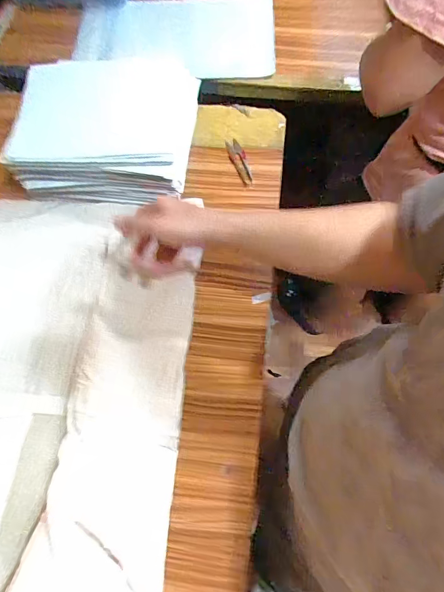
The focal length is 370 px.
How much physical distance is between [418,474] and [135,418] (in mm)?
347

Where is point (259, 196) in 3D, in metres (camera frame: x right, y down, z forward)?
(0.063, -0.168, 0.636)

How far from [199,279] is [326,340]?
0.910m

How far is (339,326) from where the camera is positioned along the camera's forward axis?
4.447 ft

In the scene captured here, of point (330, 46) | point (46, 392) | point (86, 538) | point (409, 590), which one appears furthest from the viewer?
point (330, 46)

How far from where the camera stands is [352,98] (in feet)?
2.414

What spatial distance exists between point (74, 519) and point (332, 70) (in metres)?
0.855

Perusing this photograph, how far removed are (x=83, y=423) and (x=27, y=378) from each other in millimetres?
123

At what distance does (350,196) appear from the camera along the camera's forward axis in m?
0.856

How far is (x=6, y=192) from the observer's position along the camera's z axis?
0.639 m

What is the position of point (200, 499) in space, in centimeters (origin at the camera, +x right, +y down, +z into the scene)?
(-2.6, 25.3, 46.4)

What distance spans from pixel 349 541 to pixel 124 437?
28.9 cm

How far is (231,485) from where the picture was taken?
1.541ft

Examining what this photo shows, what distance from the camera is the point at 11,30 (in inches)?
30.80

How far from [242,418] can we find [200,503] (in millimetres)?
115

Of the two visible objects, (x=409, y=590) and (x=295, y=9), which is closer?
(x=409, y=590)

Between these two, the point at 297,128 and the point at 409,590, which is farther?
the point at 297,128

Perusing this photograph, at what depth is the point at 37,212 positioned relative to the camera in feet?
2.000

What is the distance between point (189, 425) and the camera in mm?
496

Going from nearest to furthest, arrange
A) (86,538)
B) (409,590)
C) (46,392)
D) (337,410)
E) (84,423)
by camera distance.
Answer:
(409,590)
(337,410)
(86,538)
(84,423)
(46,392)

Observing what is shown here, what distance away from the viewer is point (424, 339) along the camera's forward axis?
27.5cm

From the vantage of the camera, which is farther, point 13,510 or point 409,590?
point 13,510

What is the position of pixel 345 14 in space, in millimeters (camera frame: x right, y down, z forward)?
(255, -582, 782)
